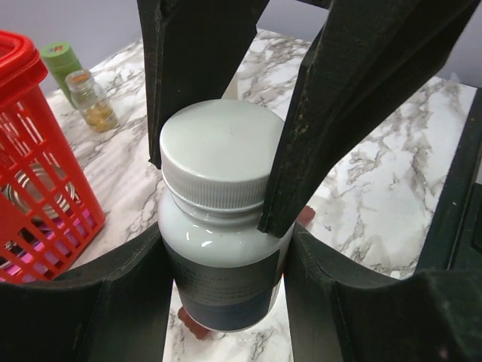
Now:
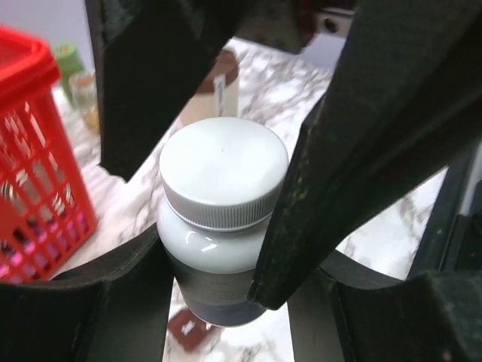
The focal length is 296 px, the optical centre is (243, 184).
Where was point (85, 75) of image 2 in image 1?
[81, 72]
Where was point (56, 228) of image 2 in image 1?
[62, 226]
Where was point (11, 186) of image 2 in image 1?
[12, 187]
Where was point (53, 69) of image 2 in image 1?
[37, 65]
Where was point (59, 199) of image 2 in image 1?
[64, 197]
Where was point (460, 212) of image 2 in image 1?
[476, 180]
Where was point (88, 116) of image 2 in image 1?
[89, 113]
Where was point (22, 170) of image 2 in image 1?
[21, 170]
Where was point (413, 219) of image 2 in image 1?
[425, 192]
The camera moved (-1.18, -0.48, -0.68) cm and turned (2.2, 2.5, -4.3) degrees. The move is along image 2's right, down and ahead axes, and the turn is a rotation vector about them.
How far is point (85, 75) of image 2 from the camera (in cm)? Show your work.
Match in image 1: (81, 72)
Lens distortion: small
Corrected for the turn = (81, 72) rotated by (-2.2, -2.5, 4.3) degrees = (75, 70)
Parallax in x = 75 - 85 = -10 px
Pixels from centre = 75 - 243 = -168 px
Depth = (focal length × move right - pixels from centre × move ahead) / parallax = (296 × (-1.18) - (-168) × (-0.68)) / (-10) = (-349.28 - 114.24) / (-10) = -463.52 / (-10) = 46.4 cm
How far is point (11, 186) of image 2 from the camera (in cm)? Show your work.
Match in image 1: (12, 187)
Lens distortion: small
Corrected for the turn = (12, 187) rotated by (-2.2, -2.5, 4.3) degrees = (-10, 180)
Parallax in x = -10 - 11 = -21 px
Pixels from centre = -10 - 243 = -253 px
Depth = (focal length × move right - pixels from centre × move ahead) / parallax = (296 × (-1.18) - (-253) × (-0.68)) / (-21) = (-349.28 - 172.04) / (-21) = -521.32 / (-21) = 24.8 cm
